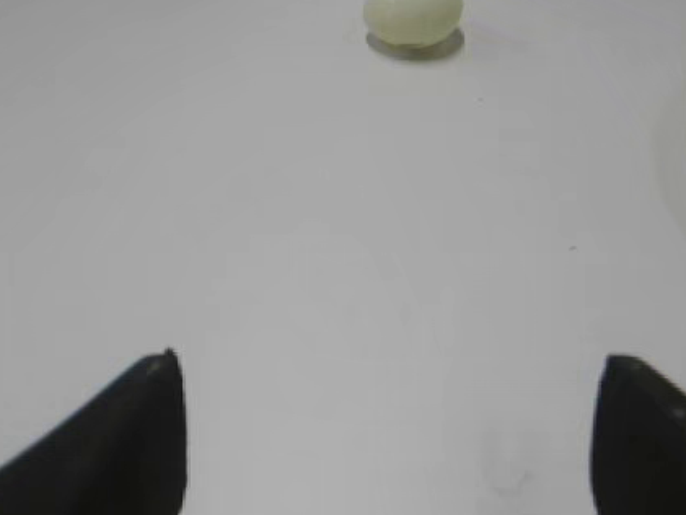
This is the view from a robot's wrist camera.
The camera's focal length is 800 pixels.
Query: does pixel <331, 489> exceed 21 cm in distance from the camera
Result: Yes
